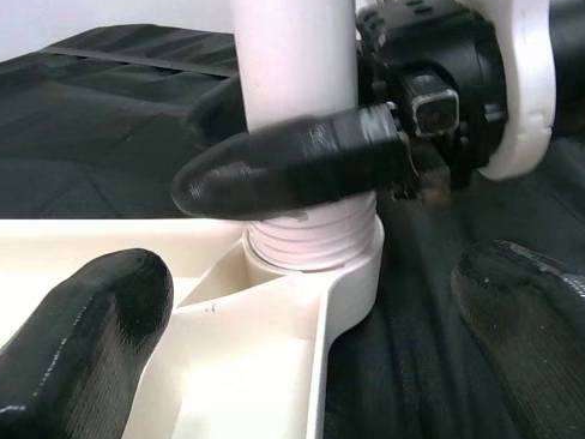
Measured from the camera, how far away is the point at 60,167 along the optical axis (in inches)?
13.43

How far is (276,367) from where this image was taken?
16.8cm

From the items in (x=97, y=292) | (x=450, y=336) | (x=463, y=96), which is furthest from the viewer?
(x=450, y=336)

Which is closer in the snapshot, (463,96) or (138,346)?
(138,346)

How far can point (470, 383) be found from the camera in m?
0.172

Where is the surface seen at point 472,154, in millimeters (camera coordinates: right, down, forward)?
(54, -20, 149)

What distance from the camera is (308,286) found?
17.2cm

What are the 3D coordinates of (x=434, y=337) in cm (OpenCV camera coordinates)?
(5.5, 4.6, 18.9)

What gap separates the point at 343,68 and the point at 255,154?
37 mm

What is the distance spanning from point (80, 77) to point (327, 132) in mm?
434

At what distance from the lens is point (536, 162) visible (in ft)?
0.490

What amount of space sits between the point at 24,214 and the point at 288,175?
8.87 inches

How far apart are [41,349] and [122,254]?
3.5 centimetres

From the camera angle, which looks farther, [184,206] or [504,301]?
[184,206]

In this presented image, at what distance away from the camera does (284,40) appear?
14.2 centimetres

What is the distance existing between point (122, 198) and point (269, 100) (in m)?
0.182

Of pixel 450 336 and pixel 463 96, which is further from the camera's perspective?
pixel 450 336

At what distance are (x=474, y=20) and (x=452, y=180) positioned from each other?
0.047 metres

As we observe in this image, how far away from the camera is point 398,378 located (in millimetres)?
176

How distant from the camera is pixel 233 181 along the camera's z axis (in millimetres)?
149

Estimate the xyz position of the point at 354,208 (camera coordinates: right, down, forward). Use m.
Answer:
(0.021, -0.004, 0.169)

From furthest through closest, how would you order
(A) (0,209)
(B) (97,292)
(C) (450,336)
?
1. (A) (0,209)
2. (C) (450,336)
3. (B) (97,292)

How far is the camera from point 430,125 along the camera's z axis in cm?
13.7
